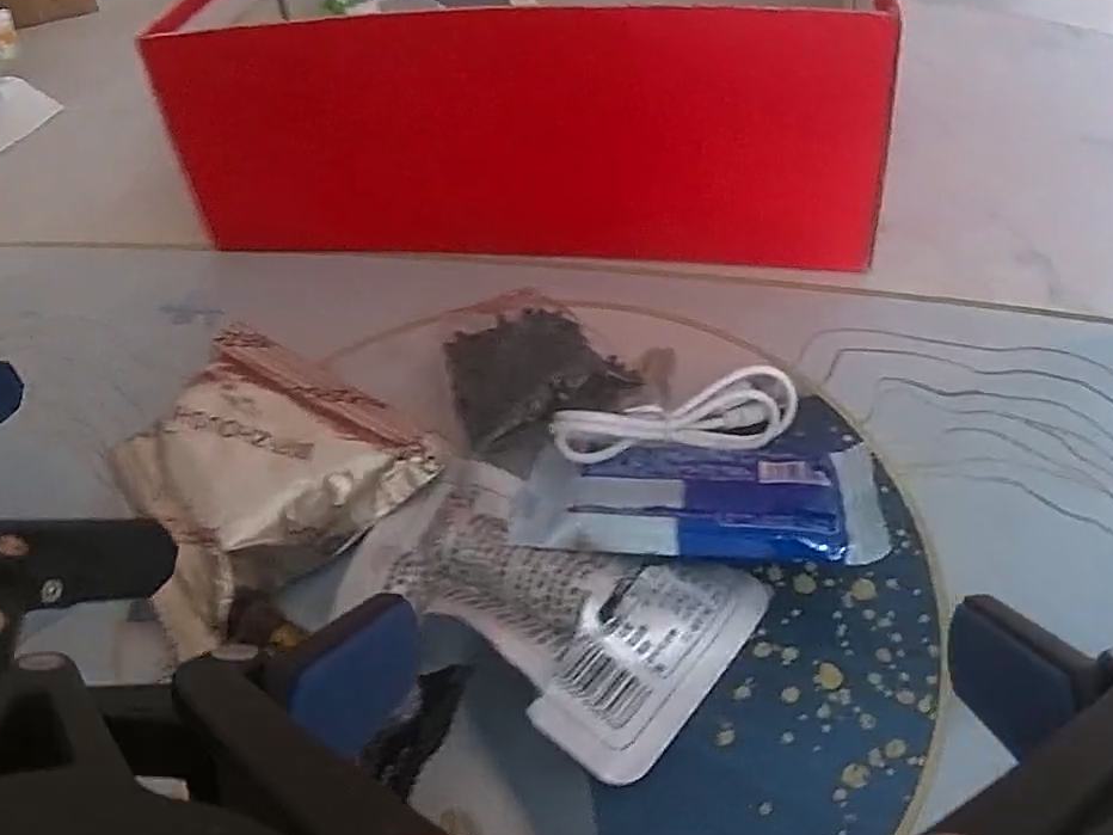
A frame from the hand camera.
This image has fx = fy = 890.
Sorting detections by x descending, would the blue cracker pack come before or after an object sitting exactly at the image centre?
before

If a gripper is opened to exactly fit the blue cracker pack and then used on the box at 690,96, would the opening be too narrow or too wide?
too narrow

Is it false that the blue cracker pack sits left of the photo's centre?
yes

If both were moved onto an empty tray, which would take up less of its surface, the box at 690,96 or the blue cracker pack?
the blue cracker pack

